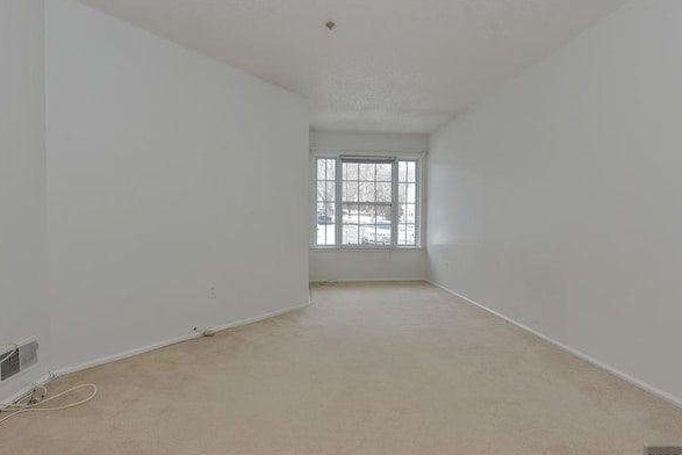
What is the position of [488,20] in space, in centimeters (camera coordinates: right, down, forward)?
(108, -152, 275)

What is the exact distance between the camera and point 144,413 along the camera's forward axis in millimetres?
2072

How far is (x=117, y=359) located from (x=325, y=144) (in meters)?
4.45

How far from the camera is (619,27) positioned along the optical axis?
100 inches

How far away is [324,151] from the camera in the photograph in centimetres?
631

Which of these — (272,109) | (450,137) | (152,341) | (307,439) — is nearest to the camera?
(307,439)

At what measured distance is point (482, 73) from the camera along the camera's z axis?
3.76 meters

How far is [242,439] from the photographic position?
1.84 m

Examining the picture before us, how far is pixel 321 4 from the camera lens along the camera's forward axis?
259cm

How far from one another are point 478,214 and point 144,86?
12.4ft

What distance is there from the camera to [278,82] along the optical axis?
4108 millimetres

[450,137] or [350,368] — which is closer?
[350,368]

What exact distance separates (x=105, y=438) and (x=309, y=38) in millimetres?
3010

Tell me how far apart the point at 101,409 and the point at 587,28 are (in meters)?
4.13

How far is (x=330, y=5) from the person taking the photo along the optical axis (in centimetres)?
260

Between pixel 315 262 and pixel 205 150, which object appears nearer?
pixel 205 150

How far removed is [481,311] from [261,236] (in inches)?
105

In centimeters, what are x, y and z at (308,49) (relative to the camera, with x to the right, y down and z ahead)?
(-28, -156, 329)

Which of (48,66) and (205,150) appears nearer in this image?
(48,66)

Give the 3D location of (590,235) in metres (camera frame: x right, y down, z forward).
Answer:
(1.89, 0.06, 2.81)

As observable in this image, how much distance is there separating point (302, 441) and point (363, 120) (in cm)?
464

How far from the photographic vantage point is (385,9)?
2.64m

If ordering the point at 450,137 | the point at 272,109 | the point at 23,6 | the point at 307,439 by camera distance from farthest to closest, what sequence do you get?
the point at 450,137 → the point at 272,109 → the point at 23,6 → the point at 307,439
